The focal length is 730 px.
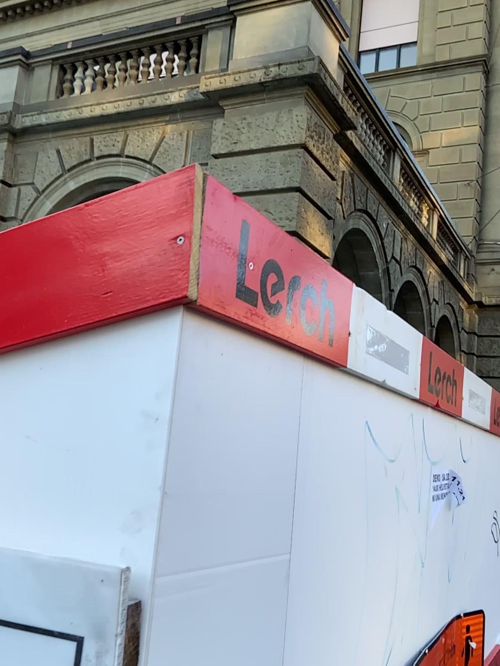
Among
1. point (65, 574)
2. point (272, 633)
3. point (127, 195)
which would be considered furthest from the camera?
point (272, 633)

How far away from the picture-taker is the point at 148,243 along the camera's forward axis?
0.80 meters

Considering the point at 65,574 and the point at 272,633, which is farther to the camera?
the point at 272,633

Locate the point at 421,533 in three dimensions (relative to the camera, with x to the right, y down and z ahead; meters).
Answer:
(0.41, 0.48, 1.76)

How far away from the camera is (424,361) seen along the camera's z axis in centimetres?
175

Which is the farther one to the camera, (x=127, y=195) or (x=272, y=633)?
(x=272, y=633)

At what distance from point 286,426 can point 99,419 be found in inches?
13.0

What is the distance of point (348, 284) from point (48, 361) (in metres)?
0.58

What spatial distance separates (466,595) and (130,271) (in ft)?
6.35

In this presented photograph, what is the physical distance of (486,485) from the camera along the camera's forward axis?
2514 millimetres

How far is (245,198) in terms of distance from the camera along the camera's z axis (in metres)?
1.59

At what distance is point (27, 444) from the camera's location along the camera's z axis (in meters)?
0.85

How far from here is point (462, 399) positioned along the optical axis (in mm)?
2166

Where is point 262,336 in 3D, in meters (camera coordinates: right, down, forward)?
(0.02, 0.01, 0.97)

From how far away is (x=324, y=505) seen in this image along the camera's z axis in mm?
1189

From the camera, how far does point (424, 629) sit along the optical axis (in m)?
1.81

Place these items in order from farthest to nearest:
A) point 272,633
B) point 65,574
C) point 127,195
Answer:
1. point 272,633
2. point 127,195
3. point 65,574

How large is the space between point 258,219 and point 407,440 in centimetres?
89

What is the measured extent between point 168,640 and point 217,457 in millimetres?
208

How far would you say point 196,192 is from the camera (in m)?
0.81

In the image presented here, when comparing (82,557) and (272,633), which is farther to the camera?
(272,633)

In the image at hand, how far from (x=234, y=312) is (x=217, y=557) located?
0.29 m

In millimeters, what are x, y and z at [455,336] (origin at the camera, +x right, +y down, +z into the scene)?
(531, 10, 1907)
